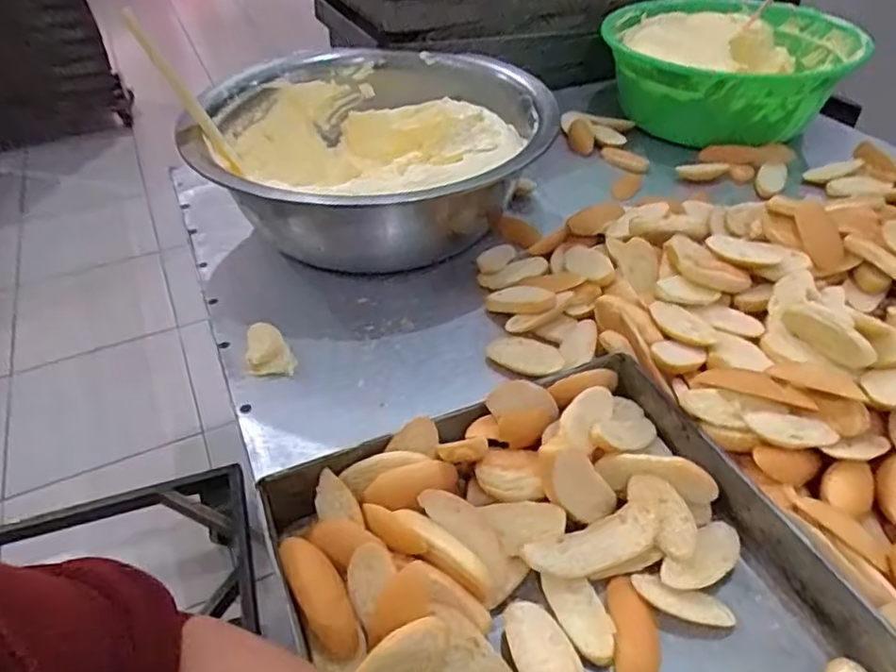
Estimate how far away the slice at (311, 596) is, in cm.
46.5
